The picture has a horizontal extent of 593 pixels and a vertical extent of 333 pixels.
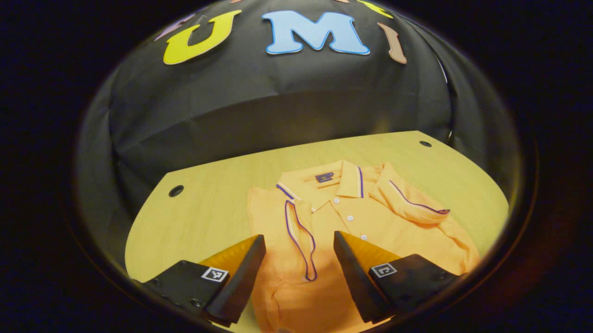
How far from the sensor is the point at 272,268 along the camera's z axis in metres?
0.136

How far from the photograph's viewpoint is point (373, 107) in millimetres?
463

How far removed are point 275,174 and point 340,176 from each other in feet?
0.461

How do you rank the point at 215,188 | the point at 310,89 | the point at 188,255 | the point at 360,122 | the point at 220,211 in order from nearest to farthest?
the point at 188,255 → the point at 220,211 → the point at 215,188 → the point at 310,89 → the point at 360,122

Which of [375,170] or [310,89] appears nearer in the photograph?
[375,170]

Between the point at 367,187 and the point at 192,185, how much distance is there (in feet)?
1.364

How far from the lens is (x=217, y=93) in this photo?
357 millimetres

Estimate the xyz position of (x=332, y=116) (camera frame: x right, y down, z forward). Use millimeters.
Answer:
(120, -208, 459)

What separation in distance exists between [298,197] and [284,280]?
0.487 feet

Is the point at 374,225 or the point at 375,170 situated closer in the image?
the point at 374,225

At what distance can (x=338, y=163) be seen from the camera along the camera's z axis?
31.0cm

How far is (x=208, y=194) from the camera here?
29.1 centimetres

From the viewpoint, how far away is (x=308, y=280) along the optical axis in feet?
0.395

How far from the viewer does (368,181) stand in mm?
251

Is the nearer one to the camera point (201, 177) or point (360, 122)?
point (201, 177)

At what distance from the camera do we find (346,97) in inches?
16.77

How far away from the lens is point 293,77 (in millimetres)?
368

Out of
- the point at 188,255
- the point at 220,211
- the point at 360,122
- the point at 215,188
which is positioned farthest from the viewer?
the point at 360,122

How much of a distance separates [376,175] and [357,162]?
8.4cm

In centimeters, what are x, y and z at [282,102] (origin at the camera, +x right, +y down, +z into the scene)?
(-4.4, -23.8, 41.0)

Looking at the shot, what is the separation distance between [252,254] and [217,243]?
0.425 feet

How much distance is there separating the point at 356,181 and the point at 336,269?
176mm

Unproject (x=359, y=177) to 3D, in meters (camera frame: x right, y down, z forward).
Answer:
(0.119, 0.014, 0.262)
